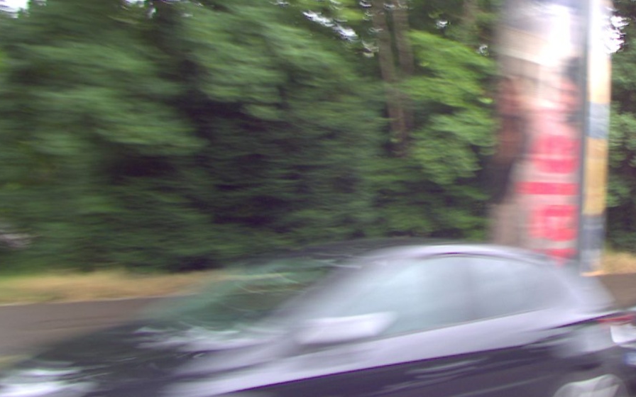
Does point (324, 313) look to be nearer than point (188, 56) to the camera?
Yes

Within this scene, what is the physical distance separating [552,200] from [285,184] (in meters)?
5.27

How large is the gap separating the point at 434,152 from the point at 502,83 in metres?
4.17

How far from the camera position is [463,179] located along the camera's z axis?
15.6m

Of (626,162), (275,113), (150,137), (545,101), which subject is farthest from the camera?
(626,162)

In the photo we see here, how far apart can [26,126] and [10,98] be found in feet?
6.55

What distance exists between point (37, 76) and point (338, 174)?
5.19m

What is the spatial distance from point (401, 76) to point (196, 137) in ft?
19.3

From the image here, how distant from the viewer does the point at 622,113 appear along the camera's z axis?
609 inches

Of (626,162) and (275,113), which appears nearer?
(275,113)

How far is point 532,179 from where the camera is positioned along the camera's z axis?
8.43 metres

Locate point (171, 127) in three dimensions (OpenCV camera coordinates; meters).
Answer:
(-2.03, -0.98, 10.67)

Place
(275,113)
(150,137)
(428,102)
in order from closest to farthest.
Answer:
(150,137), (275,113), (428,102)

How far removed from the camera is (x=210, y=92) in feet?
35.3

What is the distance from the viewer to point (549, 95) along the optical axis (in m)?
8.35

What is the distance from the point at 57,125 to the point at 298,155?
3436mm

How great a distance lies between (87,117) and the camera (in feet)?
32.9

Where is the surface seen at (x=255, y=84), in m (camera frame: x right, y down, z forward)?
(-0.90, -1.63, 10.96)

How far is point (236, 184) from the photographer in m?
13.1

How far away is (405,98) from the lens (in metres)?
16.0

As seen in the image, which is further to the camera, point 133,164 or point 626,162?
point 626,162

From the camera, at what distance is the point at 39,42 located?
11.0 metres

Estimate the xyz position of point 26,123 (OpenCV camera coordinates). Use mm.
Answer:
(-4297, -1070, 11668)
